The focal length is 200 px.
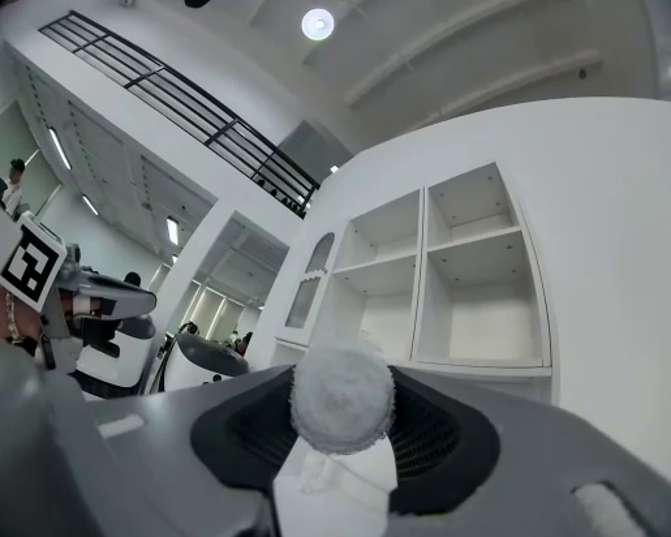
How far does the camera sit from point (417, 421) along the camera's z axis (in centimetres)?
7.1

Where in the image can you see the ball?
(342,392)

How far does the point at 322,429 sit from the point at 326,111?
14.557ft

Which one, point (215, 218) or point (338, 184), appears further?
point (338, 184)

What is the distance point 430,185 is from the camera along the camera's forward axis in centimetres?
64.5

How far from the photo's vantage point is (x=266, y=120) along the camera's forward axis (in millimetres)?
2680

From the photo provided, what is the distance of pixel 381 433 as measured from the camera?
0.256 ft

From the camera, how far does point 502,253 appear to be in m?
0.42

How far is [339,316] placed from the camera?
2.635 ft

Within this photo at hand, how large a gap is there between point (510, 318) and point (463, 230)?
41.1 centimetres

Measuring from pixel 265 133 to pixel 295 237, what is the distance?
1.84m

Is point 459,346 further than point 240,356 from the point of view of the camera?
No

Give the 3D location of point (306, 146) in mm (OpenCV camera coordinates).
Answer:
(-607, -2504, 3660)

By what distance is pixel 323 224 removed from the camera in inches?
73.02

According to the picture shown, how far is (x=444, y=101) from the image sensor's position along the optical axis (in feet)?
9.45

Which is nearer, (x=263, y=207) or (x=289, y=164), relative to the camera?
(x=263, y=207)

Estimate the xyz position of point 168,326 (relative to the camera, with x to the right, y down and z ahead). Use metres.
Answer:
(-1.437, 0.491, 1.373)

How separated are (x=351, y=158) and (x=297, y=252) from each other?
2.73m
